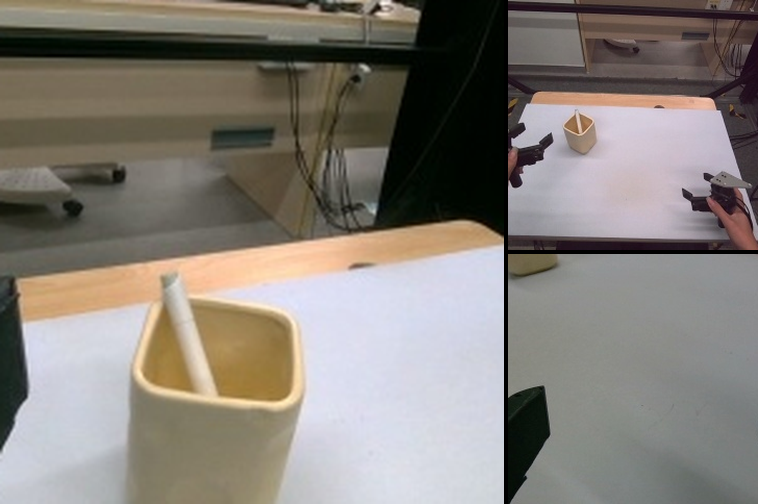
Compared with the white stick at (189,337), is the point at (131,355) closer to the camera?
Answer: No.
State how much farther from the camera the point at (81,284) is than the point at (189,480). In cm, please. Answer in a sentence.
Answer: The point at (81,284) is 25.4 cm farther back.
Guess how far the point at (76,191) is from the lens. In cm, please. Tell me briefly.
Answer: About 200.4 cm from the camera.
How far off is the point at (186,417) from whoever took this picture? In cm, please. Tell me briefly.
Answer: Somewhere near 24.2 cm.
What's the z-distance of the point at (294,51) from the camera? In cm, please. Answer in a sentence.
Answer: The depth is 122.5 cm.
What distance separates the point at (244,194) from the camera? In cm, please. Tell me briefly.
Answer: About 219.4 cm.
